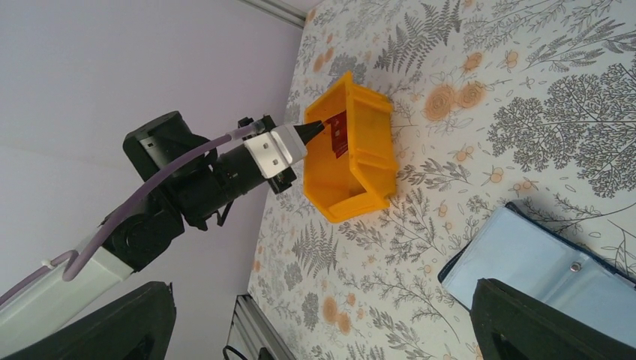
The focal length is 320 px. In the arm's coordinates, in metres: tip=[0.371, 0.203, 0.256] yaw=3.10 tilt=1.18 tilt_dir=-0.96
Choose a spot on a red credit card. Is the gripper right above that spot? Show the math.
Red credit card: pixel (337, 121)
Where the gripper would land: (625, 305)
Offset right in the image ≈ -0.269 m
Offset up in the image ≈ 0.274 m
Image right, in the arm's axes = (cos(yaw), sin(yaw)) = (cos(3.10), sin(3.10)) = (-0.999, 0.042)
Image up, in the arm's axes = (-sin(yaw), cos(yaw)) = (-0.042, -0.999)
Move = offset right · image right + offset up · image up = -0.269 · (-0.999, 0.042) + 0.274 · (-0.042, -0.999) = (0.257, -0.285) m
Goal = tip + move = (0.371, 0.203) + (0.257, -0.285) = (0.628, -0.082) m
Length of the move = √(0.257² + (-0.285)²) = 0.384 m
Lined up (within 0.02 m)? 0.384 ≥ 0.02, so no
